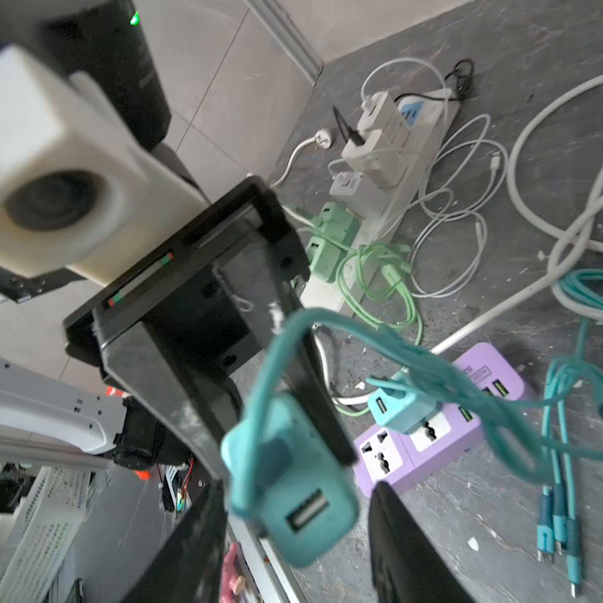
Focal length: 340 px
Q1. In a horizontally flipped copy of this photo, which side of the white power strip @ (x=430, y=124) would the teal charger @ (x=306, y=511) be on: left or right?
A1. right

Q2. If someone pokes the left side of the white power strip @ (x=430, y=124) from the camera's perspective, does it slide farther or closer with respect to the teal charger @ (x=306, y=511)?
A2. farther

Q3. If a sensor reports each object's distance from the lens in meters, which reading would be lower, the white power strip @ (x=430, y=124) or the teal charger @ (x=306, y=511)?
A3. the teal charger

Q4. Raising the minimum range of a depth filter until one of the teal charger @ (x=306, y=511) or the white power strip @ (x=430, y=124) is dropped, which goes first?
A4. the teal charger

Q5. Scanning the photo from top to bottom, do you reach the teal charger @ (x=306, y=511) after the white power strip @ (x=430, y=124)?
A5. yes

